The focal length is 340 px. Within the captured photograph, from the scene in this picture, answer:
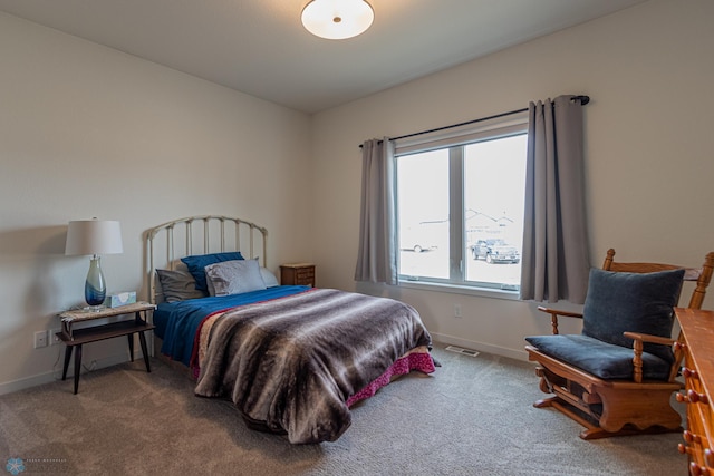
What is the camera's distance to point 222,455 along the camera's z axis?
1791 mm

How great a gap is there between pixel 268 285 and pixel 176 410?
1.65 meters

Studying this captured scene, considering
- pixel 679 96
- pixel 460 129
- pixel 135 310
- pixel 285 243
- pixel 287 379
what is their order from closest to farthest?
pixel 287 379
pixel 679 96
pixel 135 310
pixel 460 129
pixel 285 243

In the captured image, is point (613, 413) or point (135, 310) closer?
point (613, 413)

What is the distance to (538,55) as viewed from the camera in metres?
2.90

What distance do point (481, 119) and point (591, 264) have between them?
157 cm

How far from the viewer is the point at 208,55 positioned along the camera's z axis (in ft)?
10.2

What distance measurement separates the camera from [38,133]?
263cm

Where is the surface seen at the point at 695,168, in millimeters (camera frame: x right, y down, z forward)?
(2271, -464, 2281)

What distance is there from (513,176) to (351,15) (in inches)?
76.9

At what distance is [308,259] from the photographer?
4746 mm

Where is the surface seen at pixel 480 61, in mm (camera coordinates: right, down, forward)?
(1165, -1666, 3215)

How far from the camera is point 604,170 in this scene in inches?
103

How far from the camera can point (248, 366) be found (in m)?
2.02

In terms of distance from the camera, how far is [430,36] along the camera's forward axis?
111 inches

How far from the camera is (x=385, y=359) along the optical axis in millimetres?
2352

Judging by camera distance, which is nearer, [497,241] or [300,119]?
[497,241]

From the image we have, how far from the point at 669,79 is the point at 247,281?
3722mm

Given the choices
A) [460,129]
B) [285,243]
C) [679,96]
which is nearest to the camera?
[679,96]

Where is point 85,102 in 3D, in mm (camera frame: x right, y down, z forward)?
(-2273, -1139, 2846)

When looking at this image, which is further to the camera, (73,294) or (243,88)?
(243,88)

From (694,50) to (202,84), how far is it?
4134mm

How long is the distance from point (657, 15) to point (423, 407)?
319 cm
